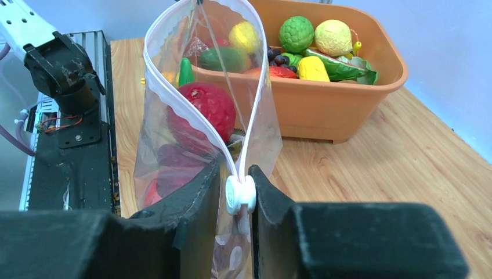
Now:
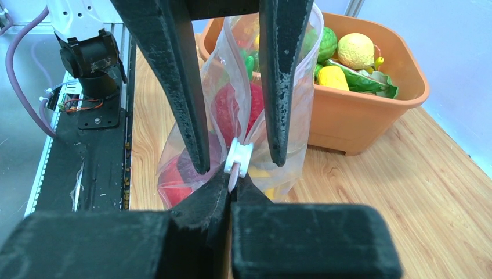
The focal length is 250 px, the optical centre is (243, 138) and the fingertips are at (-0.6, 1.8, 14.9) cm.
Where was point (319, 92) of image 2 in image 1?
[299, 86]
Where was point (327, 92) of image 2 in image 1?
[307, 85]
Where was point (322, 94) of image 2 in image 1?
[303, 88]
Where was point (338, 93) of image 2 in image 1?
[318, 86]
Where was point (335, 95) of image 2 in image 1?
[315, 87]
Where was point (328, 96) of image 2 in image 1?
[308, 89]
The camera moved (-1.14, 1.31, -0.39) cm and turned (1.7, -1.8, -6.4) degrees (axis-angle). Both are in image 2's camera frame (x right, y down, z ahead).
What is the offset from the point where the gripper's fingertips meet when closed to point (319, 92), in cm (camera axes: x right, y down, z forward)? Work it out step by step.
Match in image 1: (299, 86)
Lens distortion: small
With the camera's turn undone = (299, 86) rotated by (-1.7, 1.8, 6.4) degrees = (312, 100)
Shift in y = 100 − 92 = 8 px, too small to triangulate
Estimated depth ≈ 36.2 cm
Right of the camera = (x − centre x) × depth / focal length = (319 − 243) × 36.2 / 250 = 11.0 cm
Down from the camera = (y − centre y) × depth / focal length = (92 − 138) × 36.2 / 250 = -6.7 cm
From the fingertips = (right, down, depth) − fingertips = (11.0, -6.7, 36.2) − (-0.6, 1.8, 14.9) = (11.6, -8.5, 21.3) cm
Would closing now pinch that exact spot? no
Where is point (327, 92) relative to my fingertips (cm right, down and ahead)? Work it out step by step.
Match in image 1: (307, 85)
Lens distortion: small
With the camera's turn undone = (307, 85) rotated by (-1.7, 1.8, 6.4) degrees = (320, 100)
Shift in y = 100 − 92 = 8 px, too small to triangulate
Estimated depth ≈ 35.9 cm
Right of the camera = (x − centre x) × depth / focal length = (327 − 243) × 35.9 / 250 = 12.1 cm
Down from the camera = (y − centre y) × depth / focal length = (92 − 138) × 35.9 / 250 = -6.6 cm
From the fingertips = (right, down, depth) − fingertips = (12.1, -6.6, 35.9) − (-0.6, 1.8, 14.9) = (12.7, -8.4, 21.0) cm
Would closing now pinch that exact spot? no
